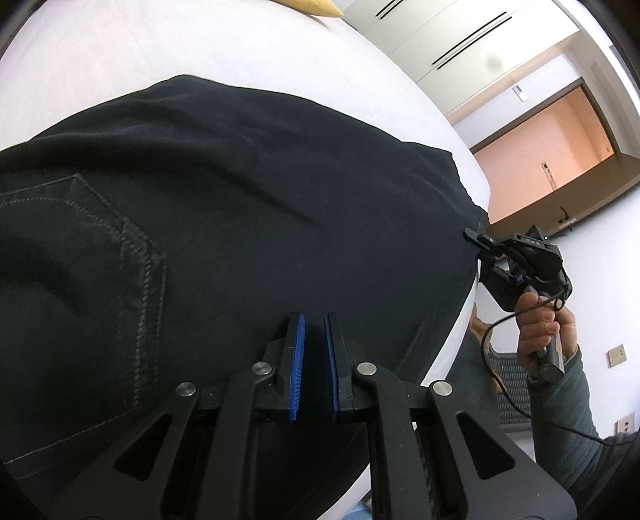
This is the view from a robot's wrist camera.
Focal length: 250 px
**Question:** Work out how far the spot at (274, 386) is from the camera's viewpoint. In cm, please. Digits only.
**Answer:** 8.0

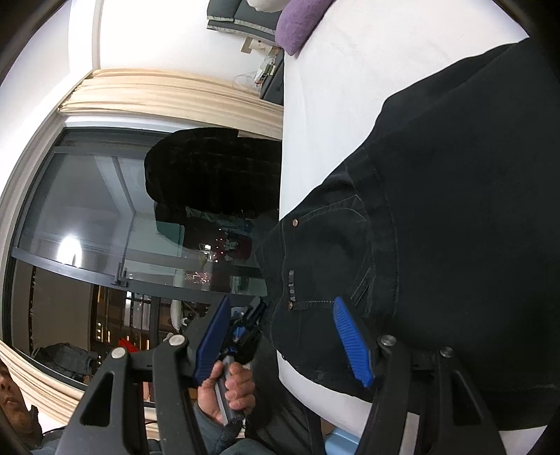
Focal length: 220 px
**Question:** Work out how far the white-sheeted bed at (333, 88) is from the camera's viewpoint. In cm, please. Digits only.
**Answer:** 35.6

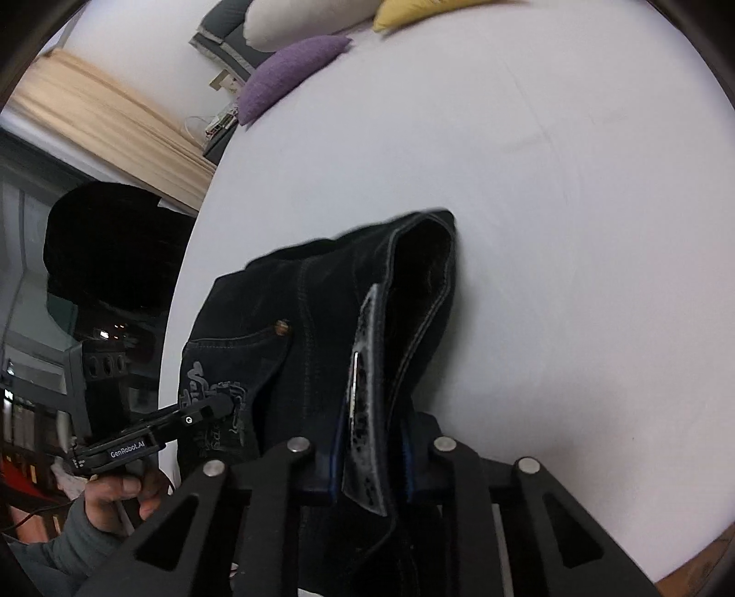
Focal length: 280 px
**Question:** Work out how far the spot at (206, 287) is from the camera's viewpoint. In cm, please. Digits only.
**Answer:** 43.2

